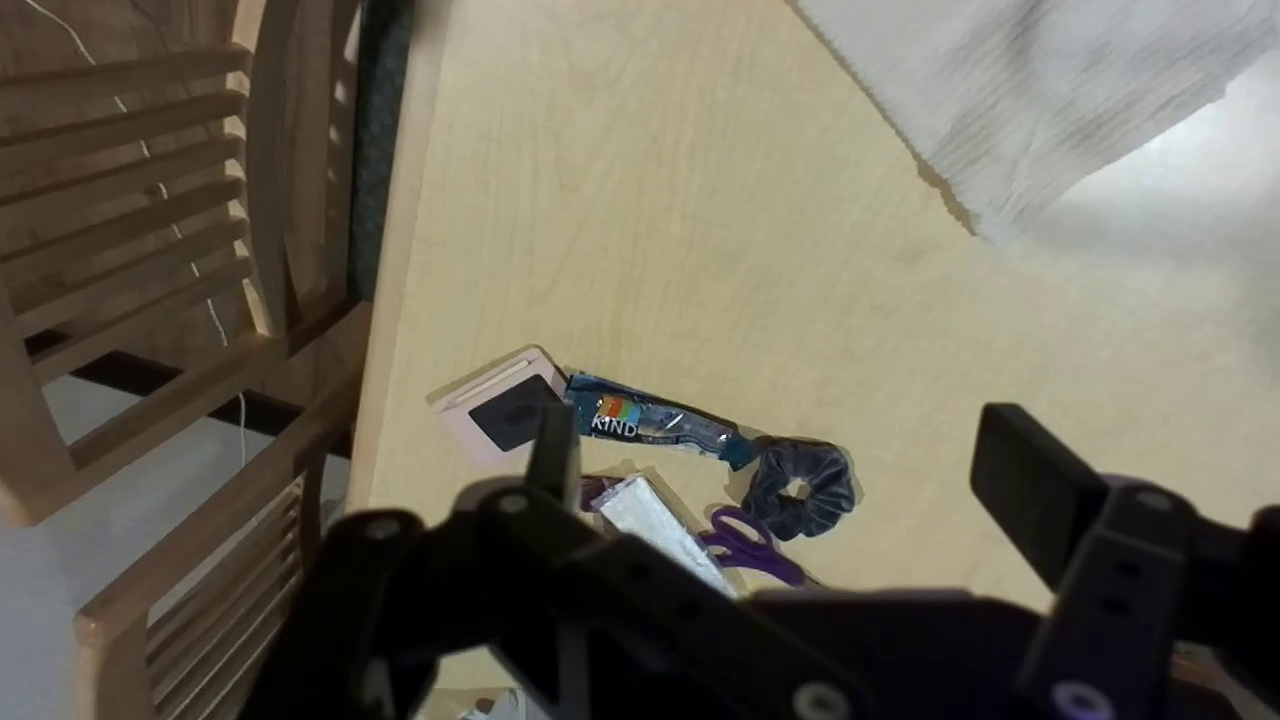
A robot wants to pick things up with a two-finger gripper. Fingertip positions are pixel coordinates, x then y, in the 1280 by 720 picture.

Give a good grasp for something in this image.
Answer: [[652, 447], [681, 391]]

